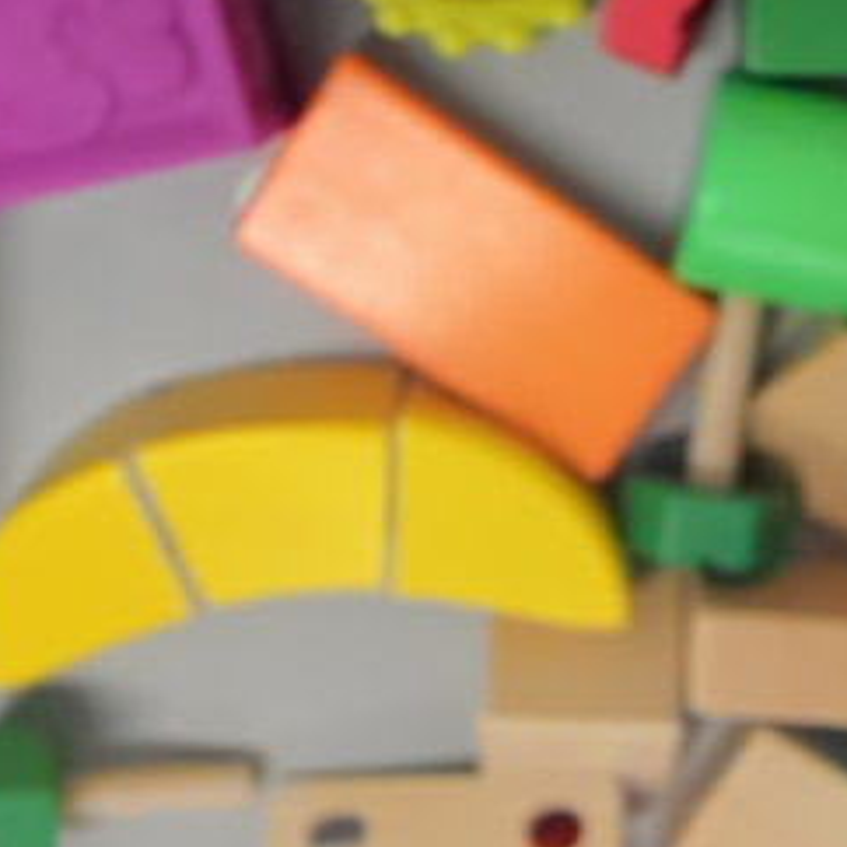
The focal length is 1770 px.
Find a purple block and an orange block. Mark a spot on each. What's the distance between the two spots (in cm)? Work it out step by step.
Purple block: at (85, 1), depth ≈ 31.5 cm
Orange block: at (519, 306), depth ≈ 36.2 cm
Difference across the image ≈ 8.8 cm
Depth difference = 36.2 - 31.5 = 4.7 cm
Straight-line distance = √(difference across the image² + depth difference²) = √(8.8² + 4.7²) = 10.0 cm
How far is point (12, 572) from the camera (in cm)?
36.4
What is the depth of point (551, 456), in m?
0.374
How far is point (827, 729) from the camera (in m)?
0.406
